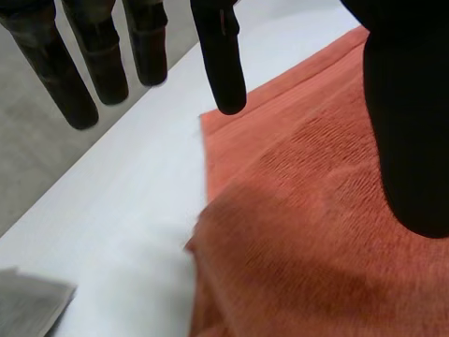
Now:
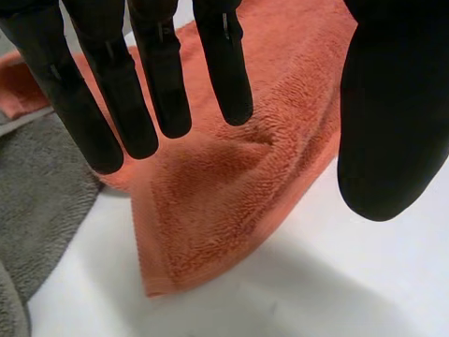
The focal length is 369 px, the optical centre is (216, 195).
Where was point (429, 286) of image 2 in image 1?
out of view
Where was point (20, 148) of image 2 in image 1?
out of view
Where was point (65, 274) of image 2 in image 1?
out of view
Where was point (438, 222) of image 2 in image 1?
out of view
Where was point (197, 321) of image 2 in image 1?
out of view
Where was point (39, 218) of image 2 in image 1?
out of view
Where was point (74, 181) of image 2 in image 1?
out of view
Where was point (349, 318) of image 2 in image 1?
out of view
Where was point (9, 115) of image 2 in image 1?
out of view
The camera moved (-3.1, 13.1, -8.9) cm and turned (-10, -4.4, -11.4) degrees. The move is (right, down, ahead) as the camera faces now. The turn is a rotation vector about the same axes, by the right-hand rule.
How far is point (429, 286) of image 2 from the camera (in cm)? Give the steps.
Match in image 1: out of view, so can't triangulate
Depth ≈ 14.0 cm
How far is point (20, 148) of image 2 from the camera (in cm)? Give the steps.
Match in image 1: out of view, so can't triangulate
Depth ≈ 29.3 cm
